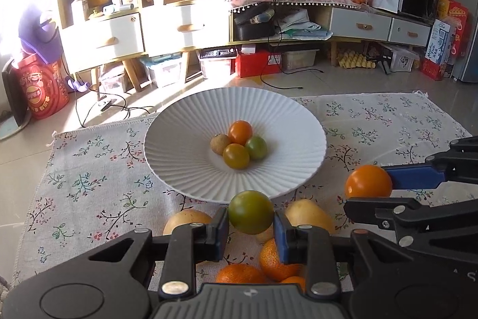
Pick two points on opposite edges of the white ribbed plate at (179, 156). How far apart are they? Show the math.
Real size ~ 20.5 cm
Opposite edges: (145, 154), (324, 134)
Size in pixels = sqrt((324 - 145)**2 + (154 - 134)**2) = 180 px
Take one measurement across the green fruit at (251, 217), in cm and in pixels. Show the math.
Real size ~ 2.7 cm
Opposite edges: (251, 190), (251, 234)
Size in pixels = 234 - 190 = 44 px
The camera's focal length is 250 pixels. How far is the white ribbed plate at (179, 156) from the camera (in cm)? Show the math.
Depth = focal length * real size / size in pixels = 250 * 20.5 / 180 = 28.5 cm
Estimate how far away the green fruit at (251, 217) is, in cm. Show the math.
Depth = focal length * real size / size in pixels = 250 * 2.7 / 44 = 15.3 cm
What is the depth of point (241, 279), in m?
0.168
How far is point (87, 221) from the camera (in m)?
0.224
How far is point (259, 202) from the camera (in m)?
0.148
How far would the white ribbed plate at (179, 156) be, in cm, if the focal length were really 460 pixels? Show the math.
Depth = focal length * real size / size in pixels = 460 * 20.5 / 180 = 52.4 cm
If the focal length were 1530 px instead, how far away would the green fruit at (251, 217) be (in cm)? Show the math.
Depth = focal length * real size / size in pixels = 1530 * 2.7 / 44 = 93.9 cm
